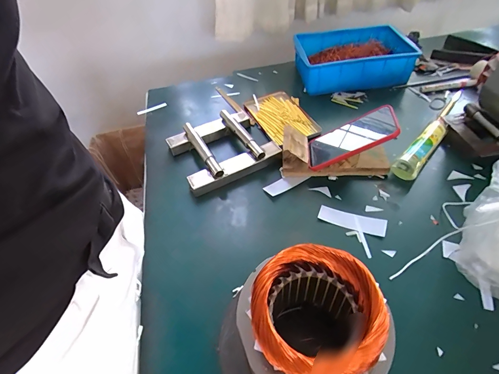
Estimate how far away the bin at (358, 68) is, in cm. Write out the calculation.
Edges: (295, 65), (421, 52)
Real span ≈ 34.2 cm
Span in the image = √((421 - 295)² + (65 - 52)²) = 127 px
Focal length ≈ 300 px
Distance = focal length · real span / span in the image = 300 · 34.2 / 127 = 80.8 cm
